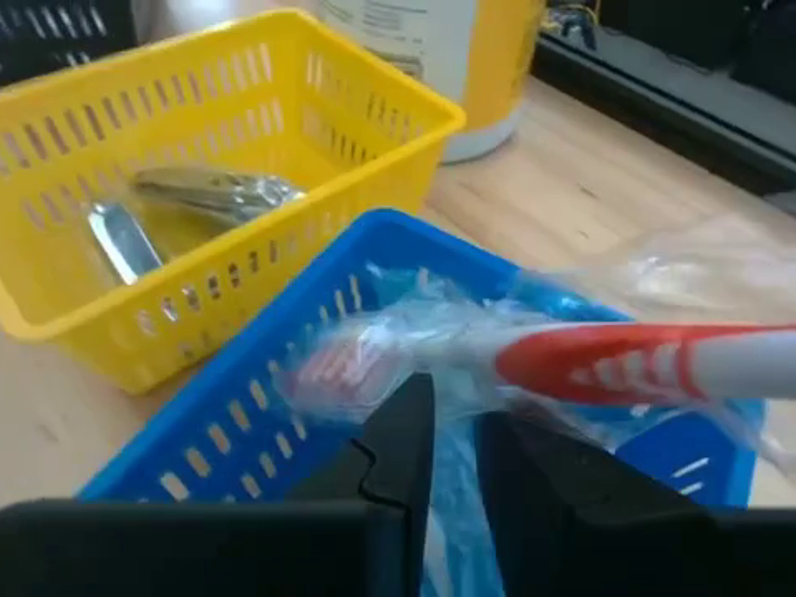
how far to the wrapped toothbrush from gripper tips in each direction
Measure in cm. To bring the fingertips to the wrapped toothbrush, the gripper must move 2.2 centimetres to the right, 2.5 centimetres up and 3.4 centimetres back.
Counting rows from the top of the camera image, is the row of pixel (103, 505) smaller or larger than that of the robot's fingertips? The row number is larger for pixel (103, 505).
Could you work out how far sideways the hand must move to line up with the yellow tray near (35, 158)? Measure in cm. The sideways correction needed to align the end effector with the yellow tray is 15.0 centimetres to the left.
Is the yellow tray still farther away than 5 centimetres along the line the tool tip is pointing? yes
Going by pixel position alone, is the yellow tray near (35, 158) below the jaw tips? No.
